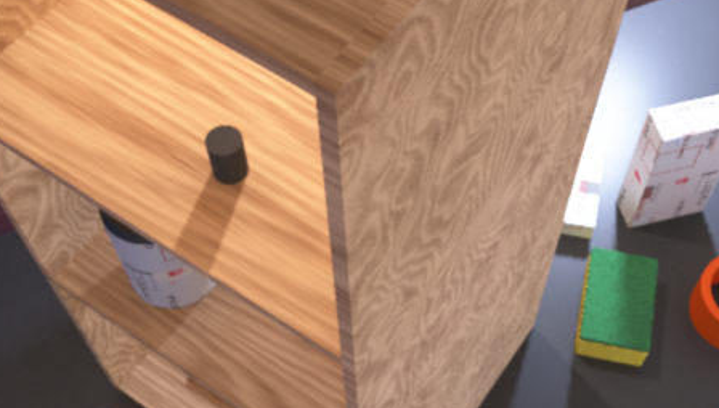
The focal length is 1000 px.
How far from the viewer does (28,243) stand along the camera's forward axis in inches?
30.45

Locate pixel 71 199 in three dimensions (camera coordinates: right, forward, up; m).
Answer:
(-0.221, 0.787, 0.003)

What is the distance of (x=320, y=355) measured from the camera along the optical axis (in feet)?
2.55

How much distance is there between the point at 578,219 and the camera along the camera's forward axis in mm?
1088

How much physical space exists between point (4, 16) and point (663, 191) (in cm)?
69.5

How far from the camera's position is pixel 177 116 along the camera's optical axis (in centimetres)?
61.7

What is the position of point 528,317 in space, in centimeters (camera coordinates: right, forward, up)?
(16.8, 98.5, -11.2)

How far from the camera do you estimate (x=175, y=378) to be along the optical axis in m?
1.02

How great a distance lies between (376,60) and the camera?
34.6 cm

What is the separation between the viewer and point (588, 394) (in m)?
1.00

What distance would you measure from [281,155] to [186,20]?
0.801ft

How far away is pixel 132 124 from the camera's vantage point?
614mm
